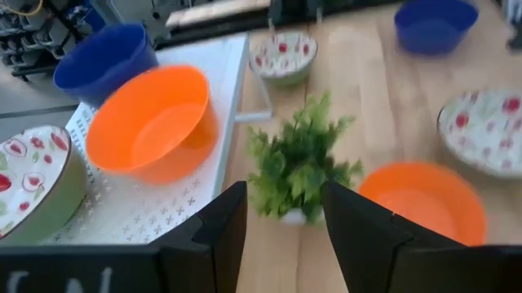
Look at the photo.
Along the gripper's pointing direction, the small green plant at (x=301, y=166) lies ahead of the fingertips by 11 cm.
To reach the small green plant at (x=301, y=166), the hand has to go right.
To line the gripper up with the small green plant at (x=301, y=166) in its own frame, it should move 2 cm to the right and 4 cm down.
